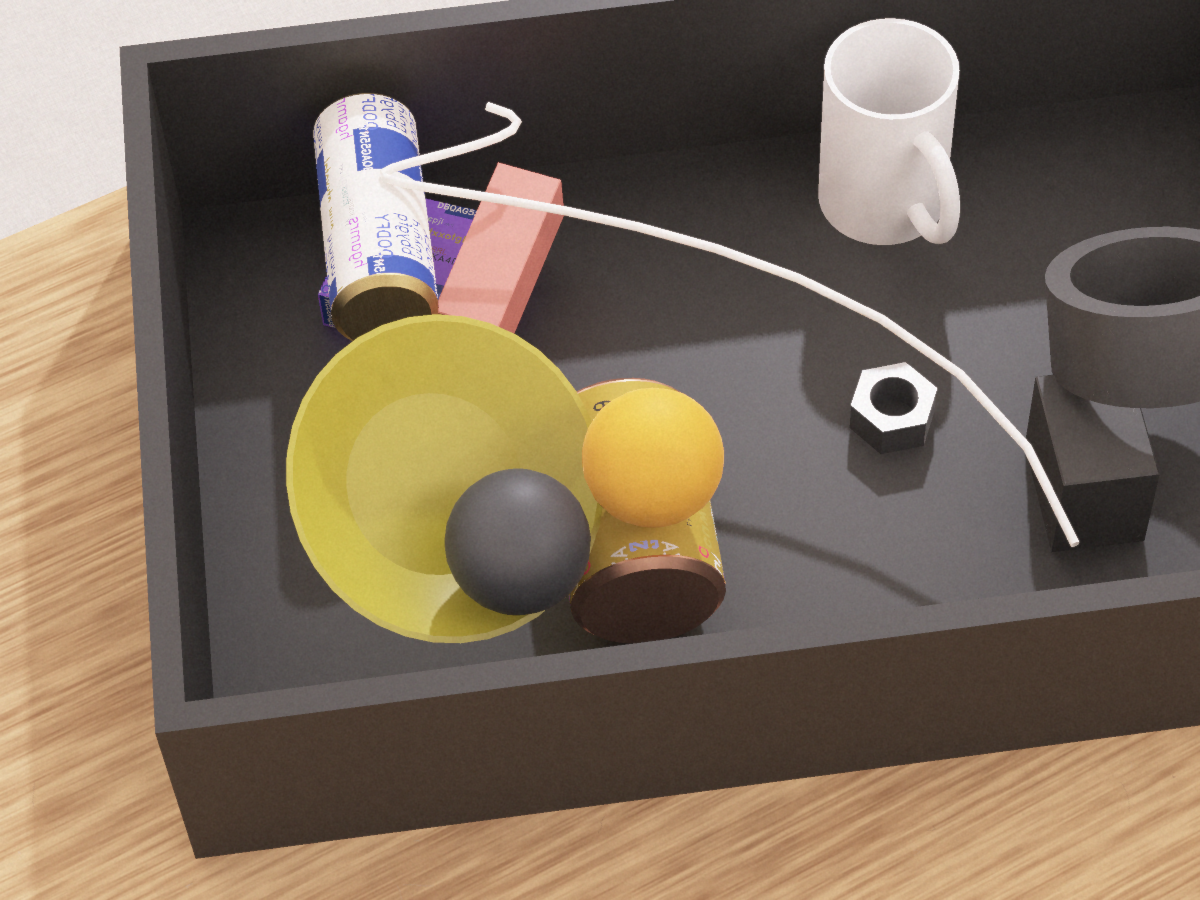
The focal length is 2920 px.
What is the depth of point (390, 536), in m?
1.351
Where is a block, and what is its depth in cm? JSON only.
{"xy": [503, 251], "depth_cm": 146.4}
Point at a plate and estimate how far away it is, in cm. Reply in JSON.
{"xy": [418, 458], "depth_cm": 136.1}
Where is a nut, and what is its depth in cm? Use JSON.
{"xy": [896, 389], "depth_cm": 147.6}
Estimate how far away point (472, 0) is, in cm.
273.0
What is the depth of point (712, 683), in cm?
128.2
